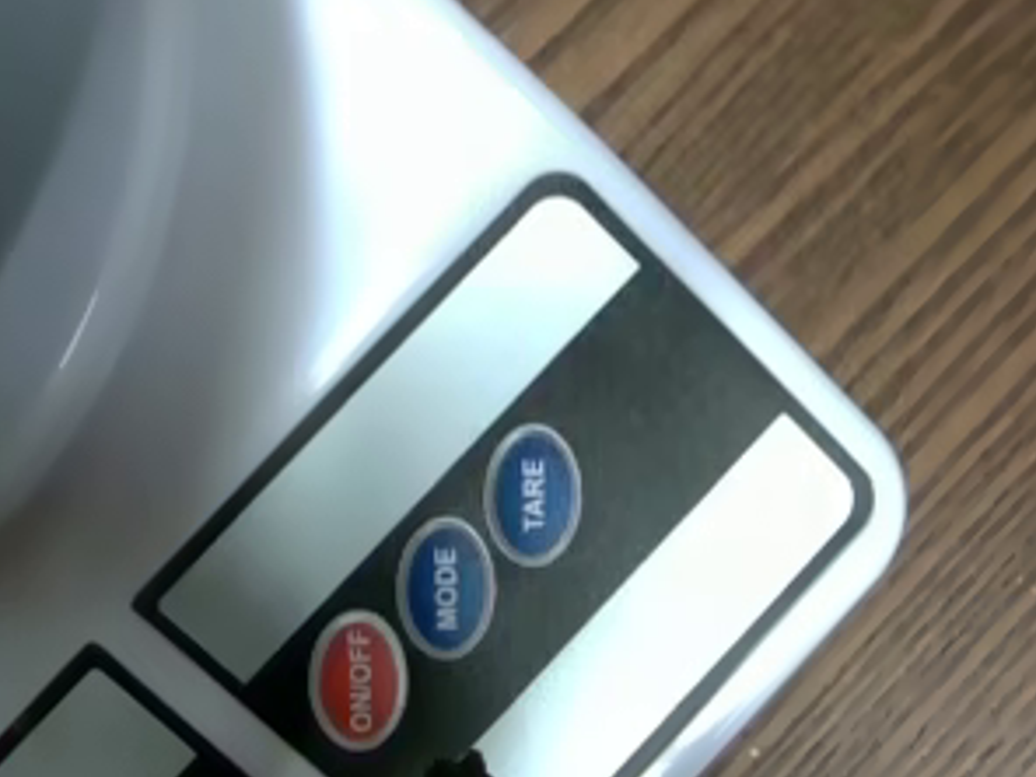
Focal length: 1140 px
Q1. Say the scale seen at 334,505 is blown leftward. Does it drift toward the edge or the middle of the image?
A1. The edge.

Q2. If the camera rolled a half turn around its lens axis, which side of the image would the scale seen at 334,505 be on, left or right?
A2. Right.

